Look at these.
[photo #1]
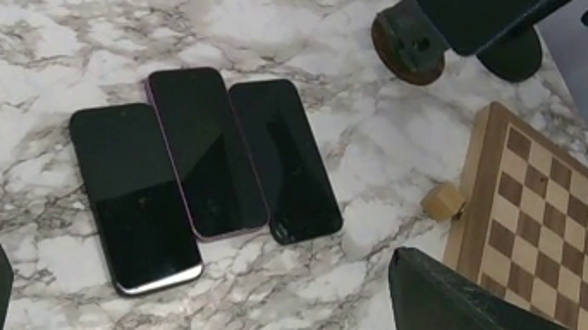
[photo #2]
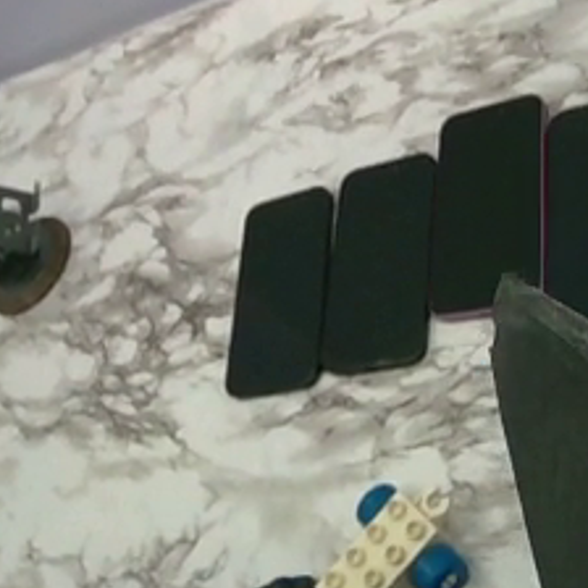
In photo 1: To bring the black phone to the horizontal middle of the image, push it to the right.
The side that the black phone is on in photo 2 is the right.
